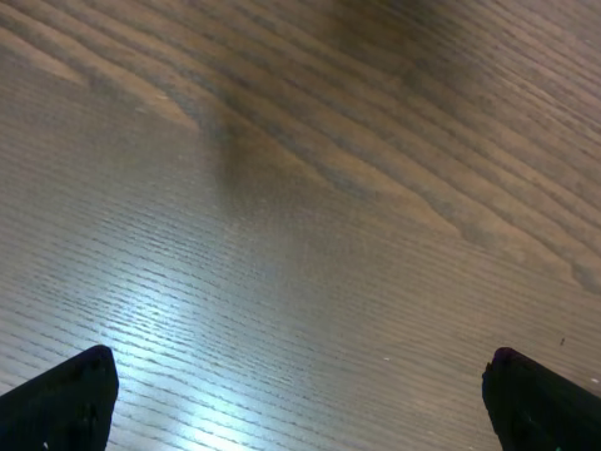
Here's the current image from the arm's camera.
Input: At what distance from the camera does pixel (x=85, y=169) appear in centimeters? Digits only.
Output: 21.0
Input: What depth does the camera see pixel (x=229, y=165) at in centimeters? Digits only.
Output: 22.0
Input: Which of pixel (x=134, y=41) and pixel (x=525, y=232) is at the front, depth-wise?
Output: pixel (x=134, y=41)
Input: does pixel (x=527, y=171) exceed 40cm in distance from the camera
Output: no
